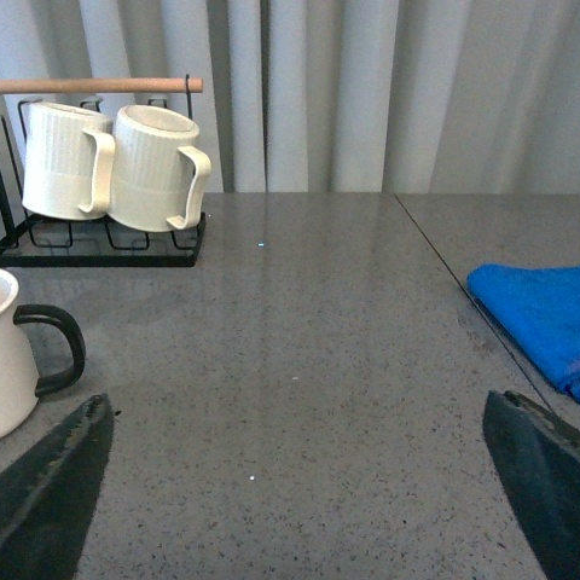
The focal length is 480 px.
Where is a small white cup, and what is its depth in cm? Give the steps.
Location: (70, 144)
Endpoints: (64, 219), (73, 107)
Size in the image = sqrt((73 - 64)^2 + (219 - 107)^2) = 112 px
Real size ≈ 10.3 cm
Depth = focal length * real size / size in the image = 480 * 10.3 / 112 = 44.1 cm
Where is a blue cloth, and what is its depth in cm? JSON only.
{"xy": [567, 314], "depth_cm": 38.8}
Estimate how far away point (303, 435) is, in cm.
30.2
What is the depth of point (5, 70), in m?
0.64
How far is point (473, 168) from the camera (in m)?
0.74
